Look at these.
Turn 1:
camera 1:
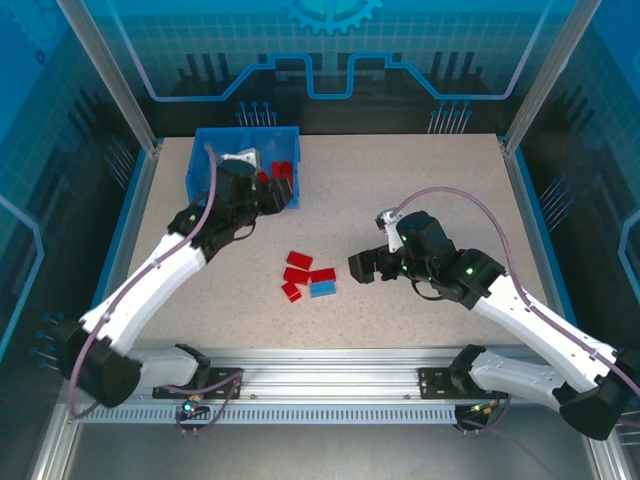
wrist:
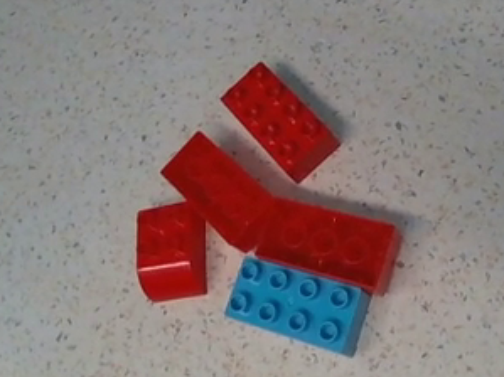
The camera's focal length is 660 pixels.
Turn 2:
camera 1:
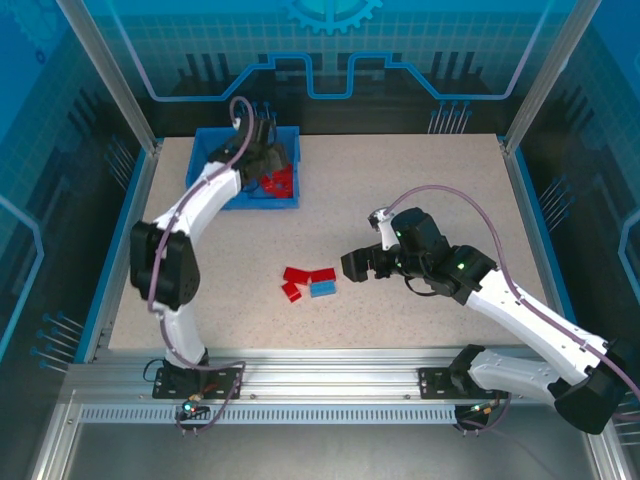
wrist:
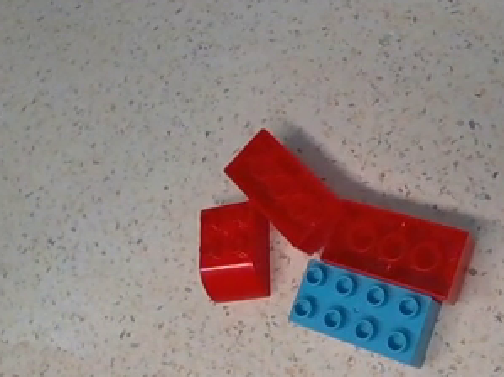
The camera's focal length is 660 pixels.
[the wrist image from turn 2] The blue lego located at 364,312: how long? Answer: 2.6 inches.
